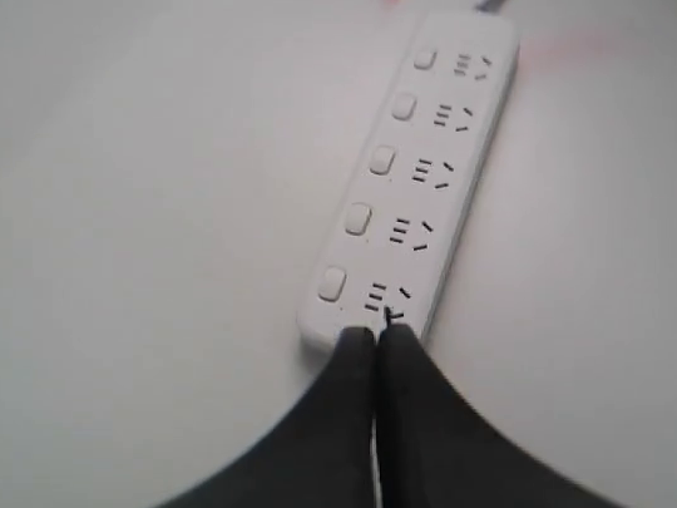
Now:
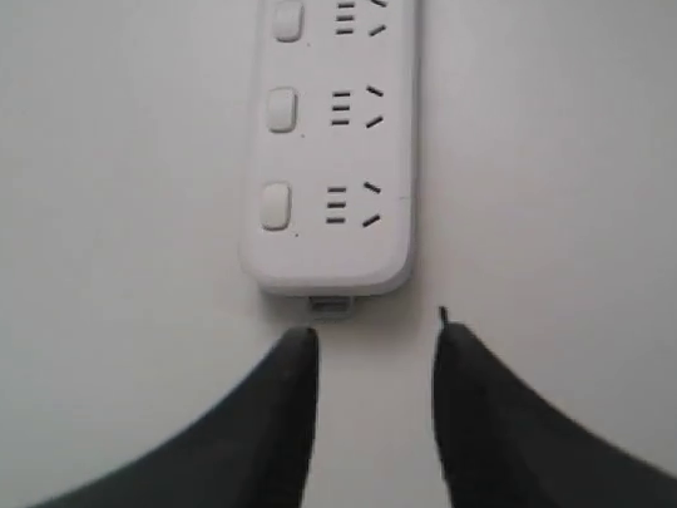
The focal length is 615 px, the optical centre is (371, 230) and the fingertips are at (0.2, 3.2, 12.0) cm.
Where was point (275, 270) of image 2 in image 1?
[318, 327]
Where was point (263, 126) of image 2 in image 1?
[341, 226]
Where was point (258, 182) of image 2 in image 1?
[325, 263]
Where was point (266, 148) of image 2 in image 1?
[338, 242]
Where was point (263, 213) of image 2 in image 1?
[322, 286]
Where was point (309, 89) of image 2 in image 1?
[382, 210]
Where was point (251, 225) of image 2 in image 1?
[310, 292]
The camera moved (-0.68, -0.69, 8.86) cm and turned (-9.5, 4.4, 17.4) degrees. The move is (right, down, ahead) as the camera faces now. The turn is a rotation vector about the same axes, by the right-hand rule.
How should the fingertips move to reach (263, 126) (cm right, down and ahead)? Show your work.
Match in image 1: (341, 226)
Lens distortion: small
Without the rotation = (341, 226) rotated by (9.5, -4.4, -17.4) degrees = (278, 141)
Disparity in x = 278 - 263 = 15 px
Pixels from centre = 278 - 371 = -93 px
Depth = (focal length * move right - pixels from centre * move ahead) / disparity = (615 * (-0.68) - (-93) * 8.86) / 15 = (-418.2 - (-823.98)) / 15 = 405.78 / 15 = 27.1 cm
Right of the camera = (x - centre x) * depth / focal length = (263 - 371) * 27.1 / 615 = -4.8 cm
Down from the camera = (y - centre y) * depth / focal length = (126 - 230) * 27.1 / 615 = -4.6 cm
From the fingertips = (right, down, depth) - fingertips = (-4.8, -4.6, 27.1) - (0.2, 3.2, 12.0) = (-5.0, -7.8, 15.1) cm
Is that point where the fingertips would close? no
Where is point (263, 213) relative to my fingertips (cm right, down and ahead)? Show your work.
Match in image 1: (322, 286)
Lens distortion: small
Without the rotation = (322, 286) rotated by (9.5, -4.4, -17.4) degrees = (279, 205)
Disparity in x = 279 - 263 = 16 px
Pixels from centre = 279 - 371 = -92 px
Depth = (focal length * move right - pixels from centre * move ahead) / disparity = (615 * (-0.68) - (-92) * 8.86) / 16 = (-418.2 - (-815.12)) / 16 = 396.92 / 16 = 24.8 cm
Right of the camera = (x - centre x) * depth / focal length = (263 - 371) * 24.8 / 615 = -4.4 cm
Down from the camera = (y - centre y) * depth / focal length = (213 - 230) * 24.8 / 615 = -0.7 cm
From the fingertips = (right, down, depth) - fingertips = (-4.4, -0.7, 24.8) - (0.2, 3.2, 12.0) = (-4.6, -3.9, 12.8) cm
Is that point where the fingertips would close? no
